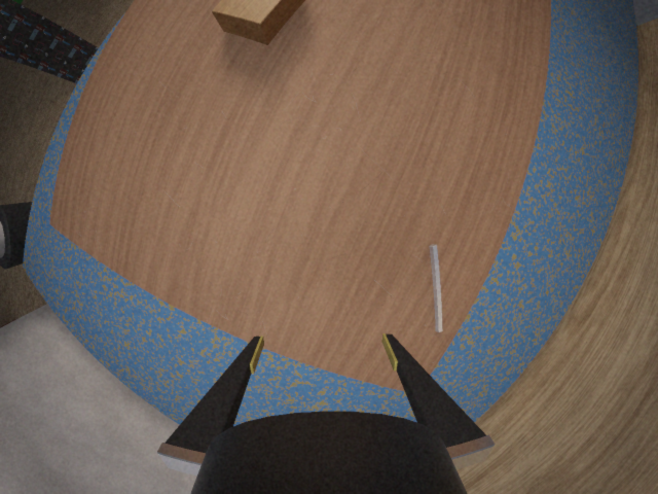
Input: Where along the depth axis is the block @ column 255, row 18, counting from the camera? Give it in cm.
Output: Approximately 12.4 centimeters
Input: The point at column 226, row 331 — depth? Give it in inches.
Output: Approximately 7.7 inches
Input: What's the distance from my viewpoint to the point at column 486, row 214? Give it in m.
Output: Approximately 0.185 meters
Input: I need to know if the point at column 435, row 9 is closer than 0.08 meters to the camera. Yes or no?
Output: No
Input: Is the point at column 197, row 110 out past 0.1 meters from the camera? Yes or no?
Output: Yes
